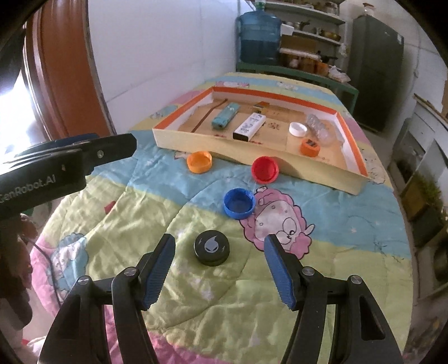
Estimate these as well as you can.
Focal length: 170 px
**Is the orange lid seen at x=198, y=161 thinner than 20 millimeters in width?**
No

**Is the 10 millimeters opening of the gripper wide enough for the red plastic cap seen at x=265, y=167?**
No

**Given the location of the red plastic cap seen at x=265, y=167, what camera-frame translation (left/right, up/down, forward/back) would bring the orange lid seen at x=198, y=161 to it?**
Right by 78 millimeters; down by 11 millimeters; back by 22 millimeters

